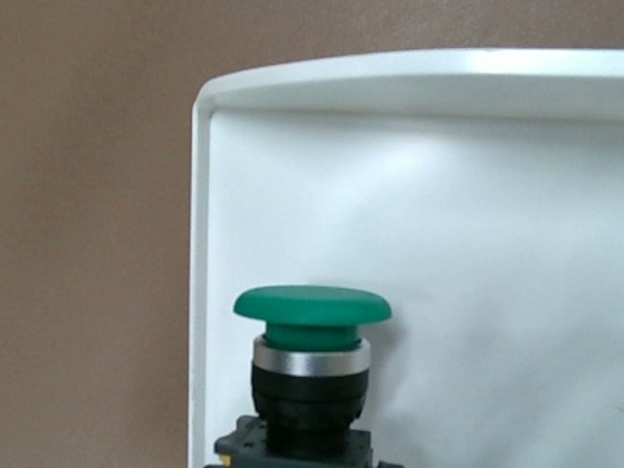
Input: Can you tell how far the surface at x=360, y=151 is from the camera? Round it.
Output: About 8 in
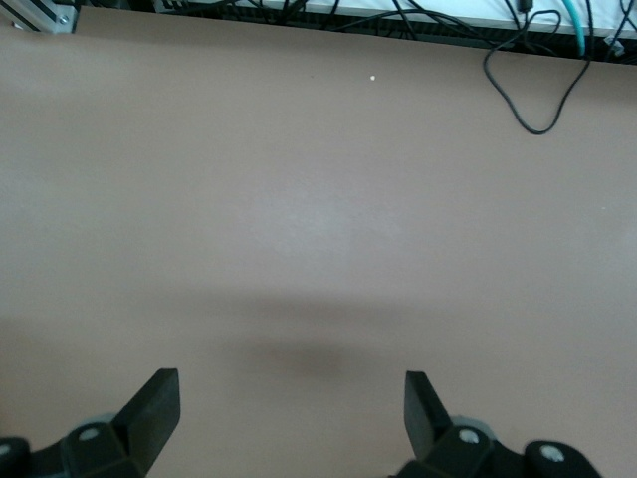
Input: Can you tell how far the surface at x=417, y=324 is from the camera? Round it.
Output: About 20 in
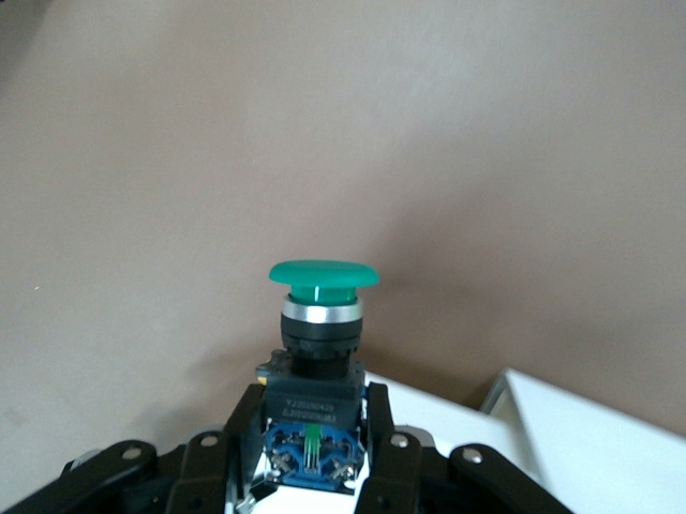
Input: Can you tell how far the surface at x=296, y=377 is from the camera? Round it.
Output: About 6 in
